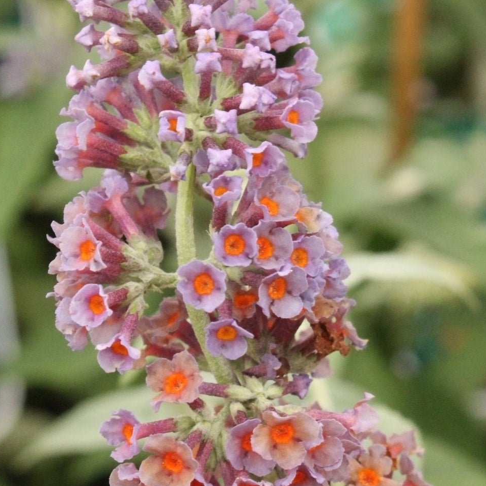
Query: Please tell me the depth of the green stem near (185, 257) as seen from the camera. Tell me briefly.
Result: Estimated at 10.7 inches.
Query: Where along the depth axis is the wooden stake near (407, 63), counting from the camera? Tell me briefly.
Result: Depth: 21.7 inches.
Query: how far is it the green stem near (185, 257) to the spot at pixel (109, 244)
Tell me briefly.
Result: It comes to 0.6 inches.
Query: How far from the wooden stake near (407, 63) is the spot at pixel (267, 460)? Tell me briefly.
Result: 12.5 inches or so.
Query: So how far away from us is the spot at pixel (36, 280) in this picture? Tell me briefly.
Result: Roughly 23.2 inches.
Query: I want to know how far the spot at pixel (36, 280) is from the spot at pixel (107, 312). Tell me briefly.
Result: Around 13.0 inches.
